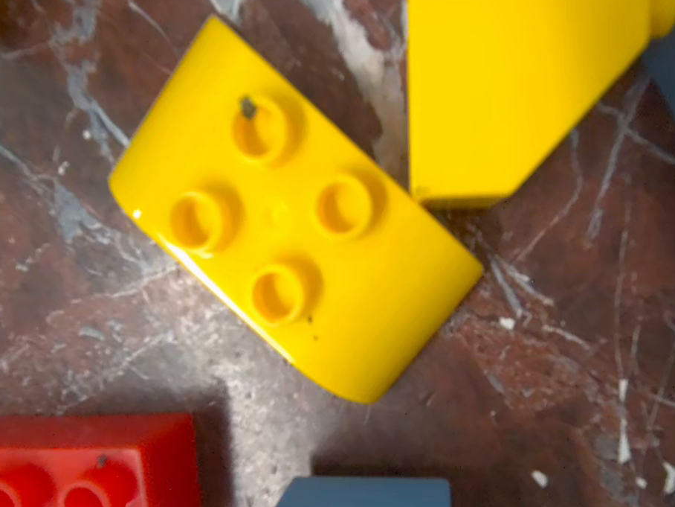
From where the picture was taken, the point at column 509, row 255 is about 93 mm away.
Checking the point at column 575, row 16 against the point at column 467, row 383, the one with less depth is the point at column 575, row 16.
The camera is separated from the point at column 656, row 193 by 87 mm.
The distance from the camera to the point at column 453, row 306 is 88 mm.
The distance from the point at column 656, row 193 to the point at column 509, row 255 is 28 mm.
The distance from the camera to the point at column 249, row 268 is 85 mm.
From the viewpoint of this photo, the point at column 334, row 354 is 83 mm away.
